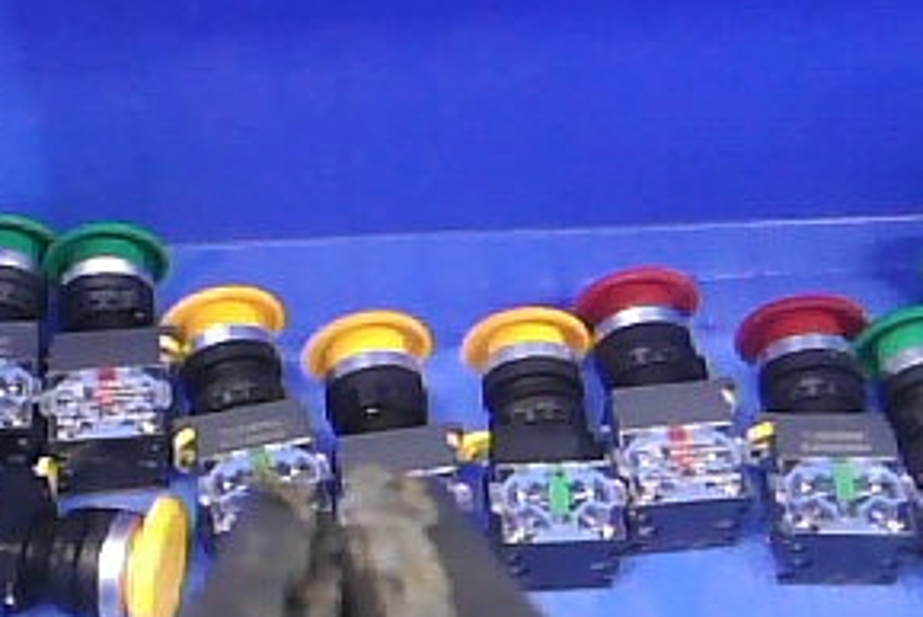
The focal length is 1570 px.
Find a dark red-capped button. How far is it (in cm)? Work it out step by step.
Pixel: (816, 311)
Endpoints: (736, 336), (864, 307)
Size in the image = √((864 − 736)² + (336 − 307)²) = 131 px
Physical size ≈ 3.7 cm
Depth = focal length × physical size ÷ size in the image = 1570 × 3.7 ÷ 131 = 44.3 cm
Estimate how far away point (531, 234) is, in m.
0.515
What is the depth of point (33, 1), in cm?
43.6
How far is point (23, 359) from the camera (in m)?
0.446
